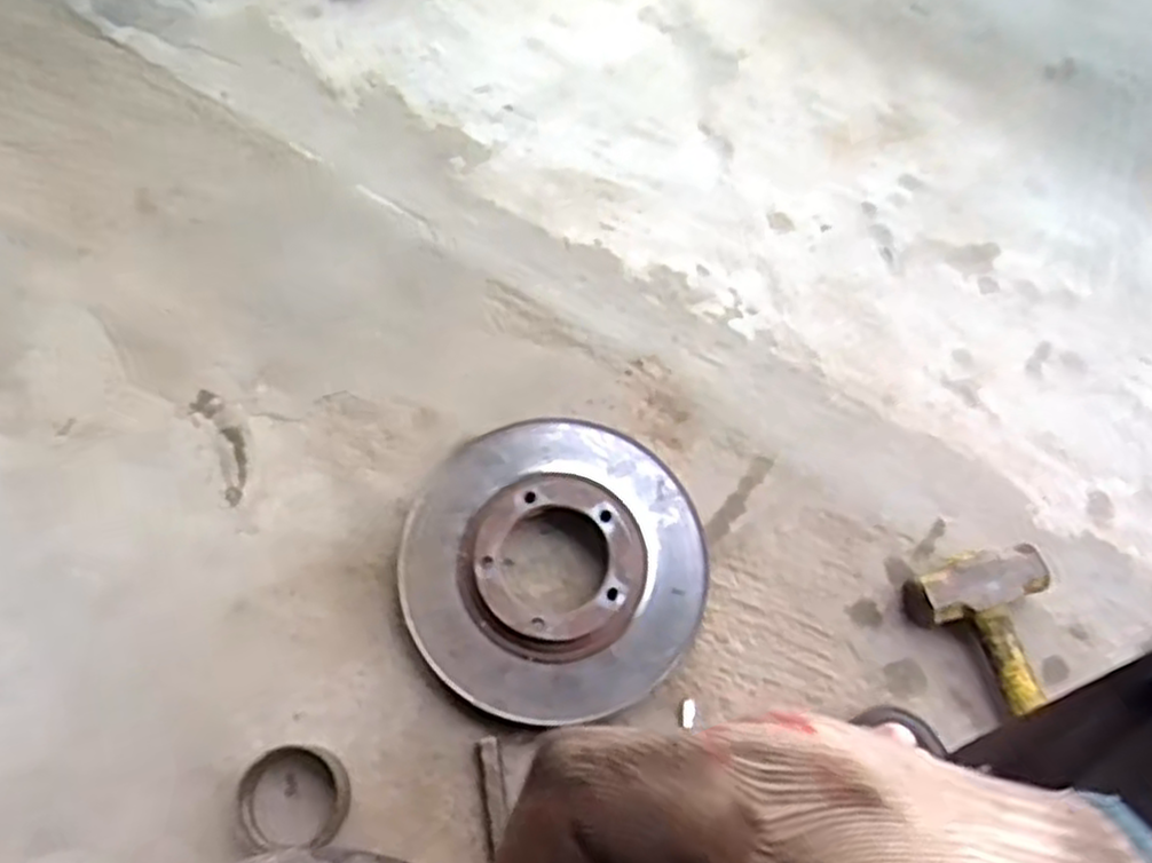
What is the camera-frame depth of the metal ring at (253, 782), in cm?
65.6
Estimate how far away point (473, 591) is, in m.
0.691
